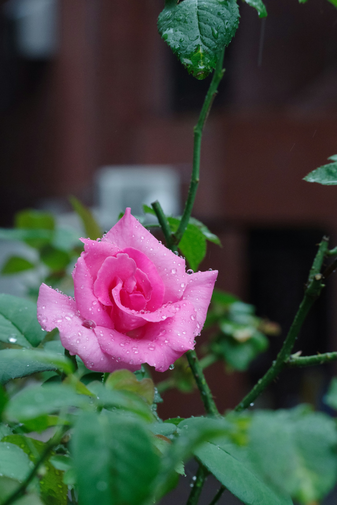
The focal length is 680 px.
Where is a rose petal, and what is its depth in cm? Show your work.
Position in the image: (74, 330)
Edge pixels: (39, 290), (112, 370)
Size in pixels = √((112 - 39)² + (370 - 290)²) = 108 px
Physical size ≈ 5.2 cm
Distance = focal length × physical size / size in pixels = 680 × 5.2 / 108 = 32.7 cm
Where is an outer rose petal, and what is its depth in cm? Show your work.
Position in the image: (154, 340)
Edge pixels: (105, 352), (196, 329)
Size in pixels = √((196 - 105)² + (352 - 329)²) = 94 px
Physical size ≈ 4.6 cm
Distance = focal length × physical size / size in pixels = 680 × 4.6 / 94 = 33.3 cm
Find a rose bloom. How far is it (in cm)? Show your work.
Position in the image: (128, 302)
Edge pixels: (39, 318), (213, 287)
Size in pixels = √((213 - 39)² + (318 - 287)²) = 177 px
Physical size ≈ 9.0 cm
Distance = focal length × physical size / size in pixels = 680 × 9.0 / 177 = 34.6 cm
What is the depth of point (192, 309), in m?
0.341
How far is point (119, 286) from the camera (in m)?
0.348
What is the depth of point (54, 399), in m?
0.256
